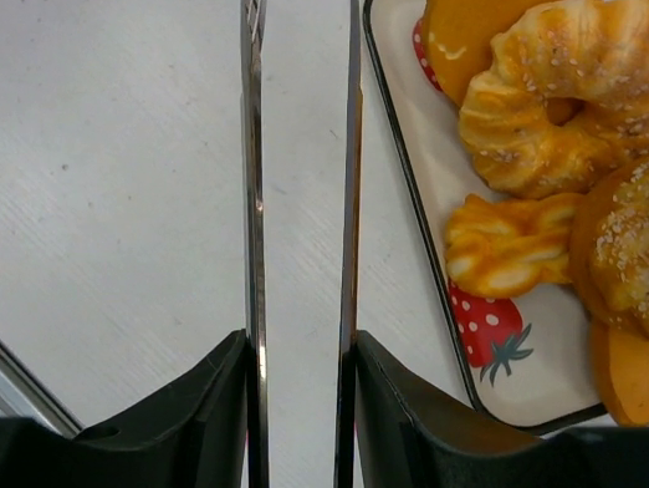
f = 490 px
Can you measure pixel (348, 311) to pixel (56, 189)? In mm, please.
225 millimetres

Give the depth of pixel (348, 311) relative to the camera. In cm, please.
35.1 centimetres

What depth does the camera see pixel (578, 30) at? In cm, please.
27.0 centimetres

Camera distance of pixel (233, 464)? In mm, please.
108 millimetres

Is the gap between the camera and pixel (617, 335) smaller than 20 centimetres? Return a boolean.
false

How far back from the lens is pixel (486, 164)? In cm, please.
33.2 centimetres

